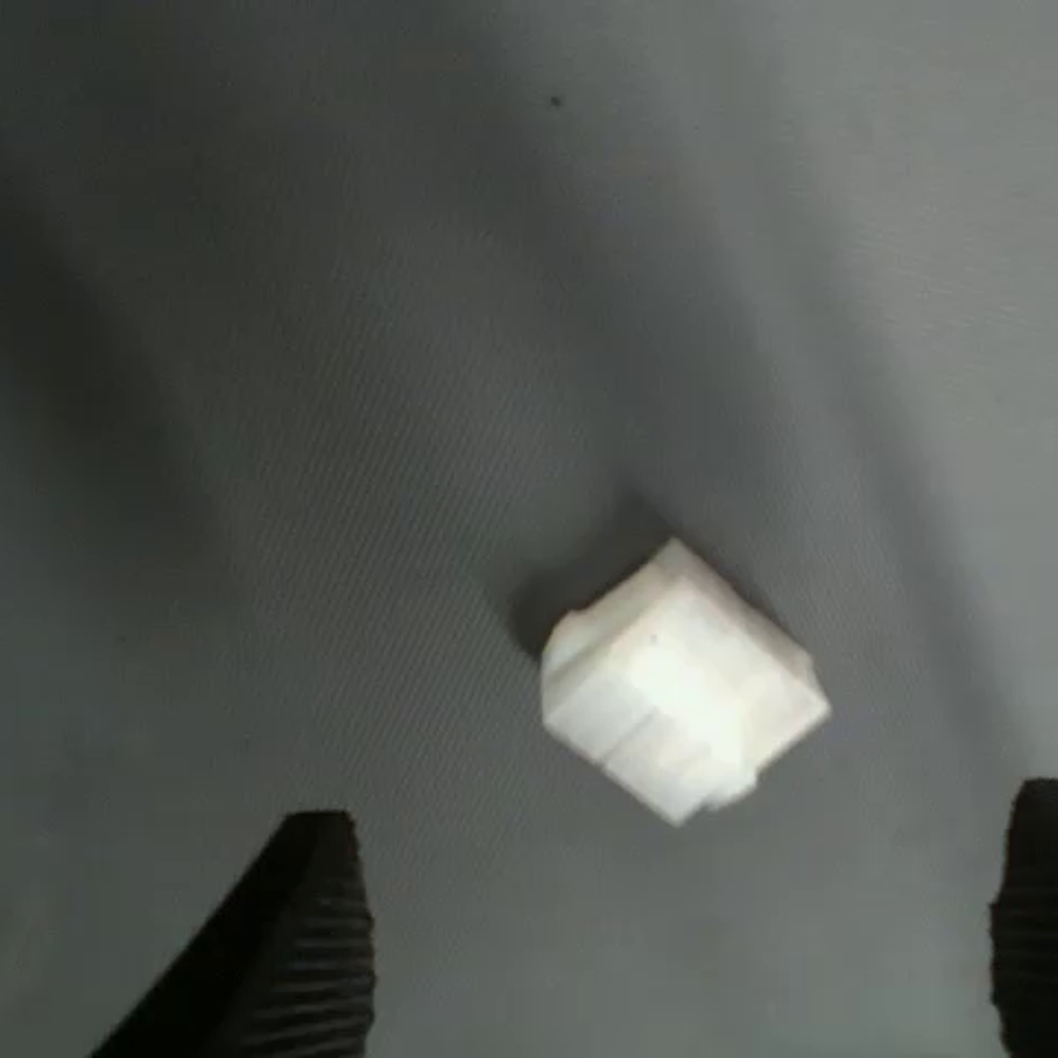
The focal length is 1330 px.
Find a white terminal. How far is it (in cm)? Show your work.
Pixel: (673, 688)
Opposite edges: (585, 611), (764, 767)
Size in the image = sqrt((764 - 585)^2 + (767 - 611)^2) = 237 px
Actual size ≈ 2.8 cm
Distance from the camera = focal length * actual size / size in the image = 1330 * 2.8 / 237 = 15.7 cm
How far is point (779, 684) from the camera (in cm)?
15.0
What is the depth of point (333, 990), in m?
0.109
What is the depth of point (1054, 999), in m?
0.101
